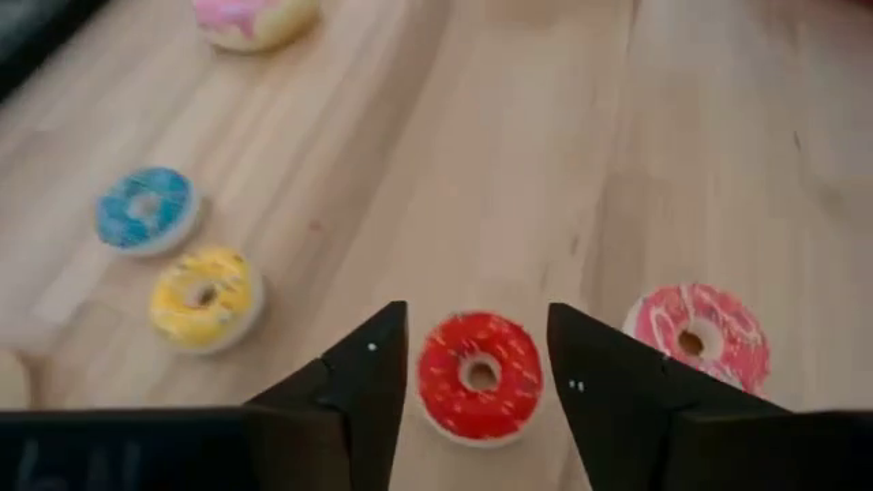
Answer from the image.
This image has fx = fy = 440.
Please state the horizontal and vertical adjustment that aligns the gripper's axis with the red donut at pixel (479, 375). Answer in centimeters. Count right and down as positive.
[0.4, 4.0]

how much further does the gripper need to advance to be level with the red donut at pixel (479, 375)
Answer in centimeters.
3.5

